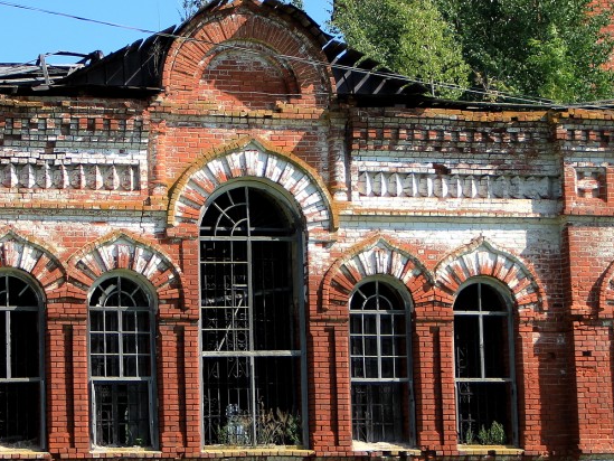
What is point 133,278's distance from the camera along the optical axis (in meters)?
21.2

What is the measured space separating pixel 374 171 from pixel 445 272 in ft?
5.53

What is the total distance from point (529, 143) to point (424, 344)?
322cm

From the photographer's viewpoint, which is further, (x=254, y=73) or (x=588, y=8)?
(x=588, y=8)

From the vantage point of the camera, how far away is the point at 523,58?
3134 centimetres

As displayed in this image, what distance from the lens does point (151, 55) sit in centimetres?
2179

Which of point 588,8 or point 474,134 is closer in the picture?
point 474,134

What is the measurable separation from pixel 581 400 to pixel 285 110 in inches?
223

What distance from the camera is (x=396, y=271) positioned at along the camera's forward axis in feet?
72.3

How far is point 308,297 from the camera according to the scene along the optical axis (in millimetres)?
21669

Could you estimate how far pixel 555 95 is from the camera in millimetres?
28353

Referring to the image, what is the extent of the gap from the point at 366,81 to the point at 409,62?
673cm

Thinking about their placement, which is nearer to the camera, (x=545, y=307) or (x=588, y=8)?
(x=545, y=307)

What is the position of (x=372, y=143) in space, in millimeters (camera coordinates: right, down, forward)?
(897, -1182, 22220)

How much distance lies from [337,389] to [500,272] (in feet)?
9.40

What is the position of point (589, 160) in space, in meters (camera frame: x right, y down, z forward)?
(3.93, -0.97, 22.86)

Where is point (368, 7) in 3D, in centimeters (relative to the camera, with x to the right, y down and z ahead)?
(118, -432, 3161)

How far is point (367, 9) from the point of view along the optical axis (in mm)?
31572

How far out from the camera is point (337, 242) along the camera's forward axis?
21.9 meters

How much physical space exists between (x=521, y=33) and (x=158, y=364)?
1321 cm

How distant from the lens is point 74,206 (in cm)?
2086
